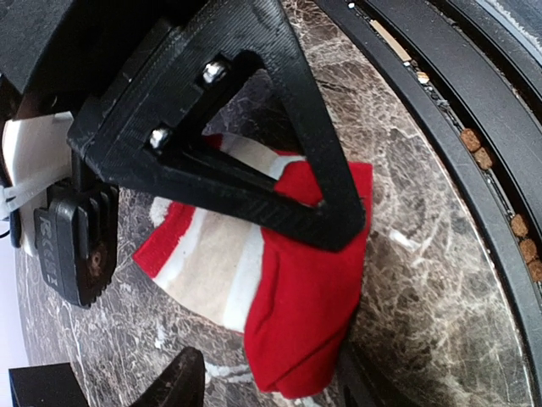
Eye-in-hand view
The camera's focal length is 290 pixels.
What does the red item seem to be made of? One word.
Fabric

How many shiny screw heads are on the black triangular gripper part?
Two screw heads

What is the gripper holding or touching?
The gripper appears to be touching a small red, beige and white fabric item.

